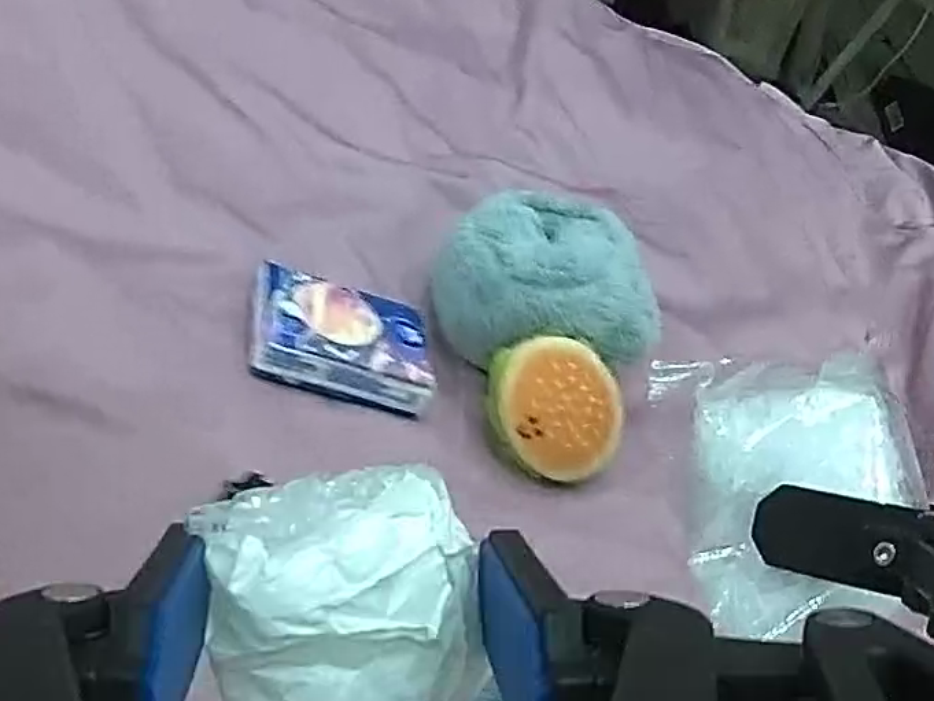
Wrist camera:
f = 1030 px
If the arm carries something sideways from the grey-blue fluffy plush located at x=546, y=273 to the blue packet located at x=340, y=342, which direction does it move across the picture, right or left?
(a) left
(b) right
a
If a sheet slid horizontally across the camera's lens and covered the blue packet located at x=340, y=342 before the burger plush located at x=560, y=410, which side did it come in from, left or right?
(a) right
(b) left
b
